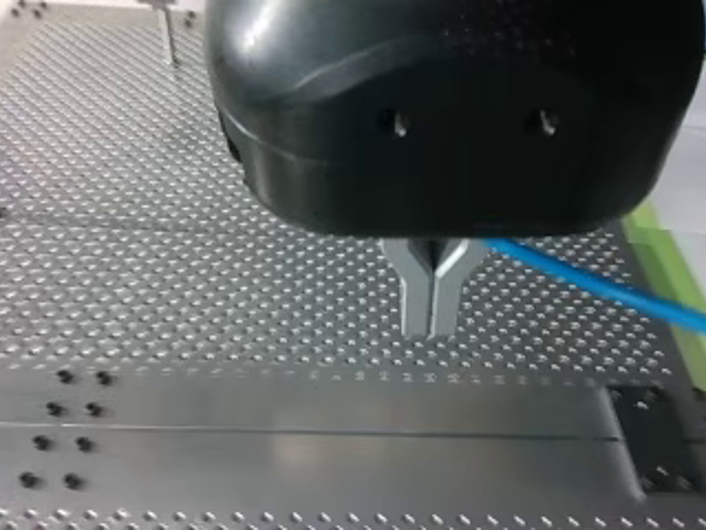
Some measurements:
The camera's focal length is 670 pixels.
3D distance between the spot at pixel (104, 263) and the spot at pixel (186, 429) ... 8.1 inches
the spot at pixel (680, 391) depth estimate ... 22.4 inches
real distance the spot at pixel (263, 497) to the spot at pixel (303, 493) ... 1.1 inches
range to the spot at pixel (186, 429) ... 20.4 inches
the spot at pixel (303, 493) depth value ... 19.0 inches
additional distance the spot at pixel (104, 263) beyond the spot at pixel (263, 497) ... 6.3 inches
the spot at pixel (625, 358) camera range ... 23.3 inches
measured depth of the spot at pixel (164, 389) ... 21.3 inches
